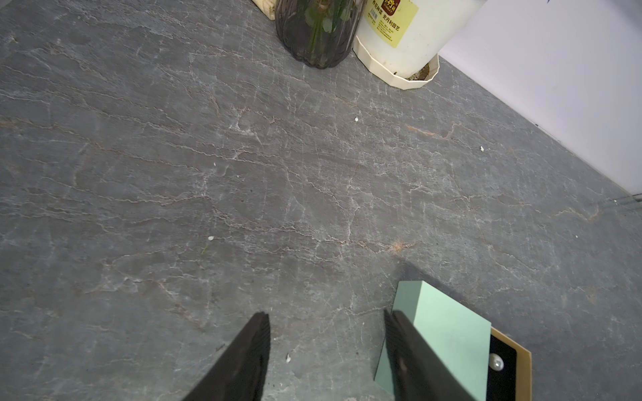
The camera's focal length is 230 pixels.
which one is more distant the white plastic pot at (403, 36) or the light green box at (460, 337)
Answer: The white plastic pot
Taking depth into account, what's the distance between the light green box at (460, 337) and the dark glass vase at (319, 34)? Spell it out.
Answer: Thirteen inches
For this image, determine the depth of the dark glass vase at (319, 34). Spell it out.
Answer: Ten inches
